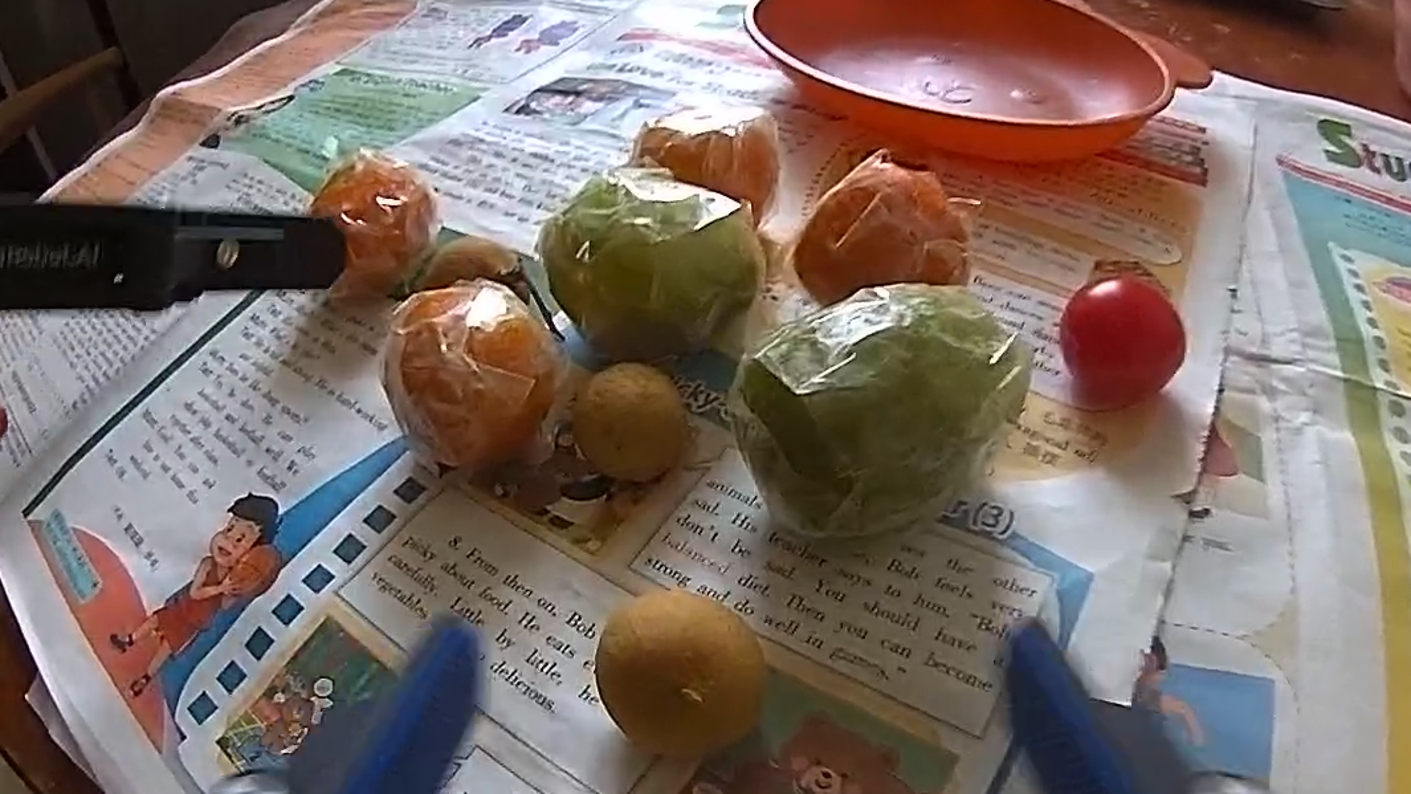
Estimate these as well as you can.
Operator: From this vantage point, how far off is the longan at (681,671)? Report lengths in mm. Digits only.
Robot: 114
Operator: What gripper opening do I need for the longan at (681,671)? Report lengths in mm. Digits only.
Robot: 26
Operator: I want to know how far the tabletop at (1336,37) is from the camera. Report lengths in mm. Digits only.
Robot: 344
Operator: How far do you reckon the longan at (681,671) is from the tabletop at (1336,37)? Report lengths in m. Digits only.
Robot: 0.502
